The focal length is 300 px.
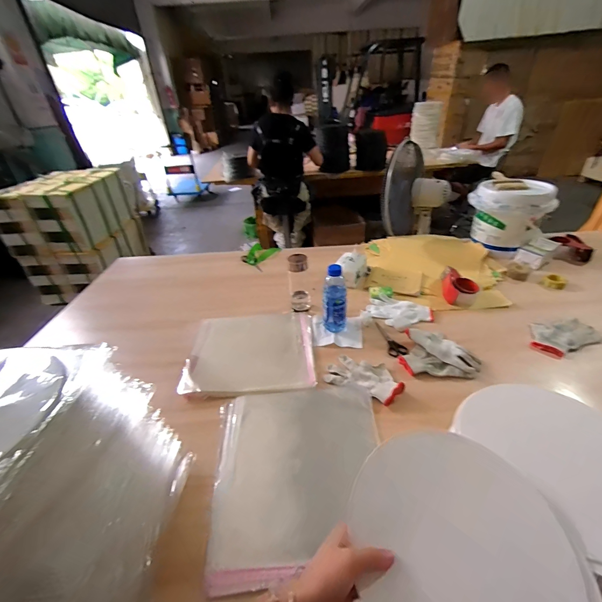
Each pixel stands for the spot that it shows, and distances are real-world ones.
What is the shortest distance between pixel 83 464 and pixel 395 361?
0.655m

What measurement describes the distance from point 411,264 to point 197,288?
822mm

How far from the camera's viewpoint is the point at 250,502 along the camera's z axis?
1.804ft

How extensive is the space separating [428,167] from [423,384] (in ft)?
7.682

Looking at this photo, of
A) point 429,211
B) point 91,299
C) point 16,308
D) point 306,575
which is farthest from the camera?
point 16,308

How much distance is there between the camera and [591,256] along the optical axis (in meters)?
1.131

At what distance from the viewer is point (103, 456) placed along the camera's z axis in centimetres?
41.6

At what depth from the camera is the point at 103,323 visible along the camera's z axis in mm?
1058

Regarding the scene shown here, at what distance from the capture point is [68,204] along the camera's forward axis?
176.7 centimetres

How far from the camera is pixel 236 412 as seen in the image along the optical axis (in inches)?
27.11

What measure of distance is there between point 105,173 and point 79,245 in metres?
0.521

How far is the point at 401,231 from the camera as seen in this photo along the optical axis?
1.444 meters

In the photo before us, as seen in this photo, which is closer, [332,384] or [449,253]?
[332,384]

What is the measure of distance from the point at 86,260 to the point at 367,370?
196.1 centimetres

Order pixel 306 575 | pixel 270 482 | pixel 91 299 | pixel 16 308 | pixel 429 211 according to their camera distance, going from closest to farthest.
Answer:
1. pixel 306 575
2. pixel 270 482
3. pixel 91 299
4. pixel 429 211
5. pixel 16 308

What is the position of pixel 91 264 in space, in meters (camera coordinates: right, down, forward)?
(-1.384, -0.240, 2.014)

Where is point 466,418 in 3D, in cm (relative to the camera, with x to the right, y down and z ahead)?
(26.5, 18.8, 48.8)

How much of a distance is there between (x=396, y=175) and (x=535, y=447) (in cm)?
118.7

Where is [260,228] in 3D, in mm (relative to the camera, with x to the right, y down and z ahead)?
(-347, -623, 2598)

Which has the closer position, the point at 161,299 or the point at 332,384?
the point at 332,384

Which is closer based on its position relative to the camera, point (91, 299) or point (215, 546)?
point (215, 546)

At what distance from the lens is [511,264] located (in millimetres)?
1084

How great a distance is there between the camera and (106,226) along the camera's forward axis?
214.3 cm
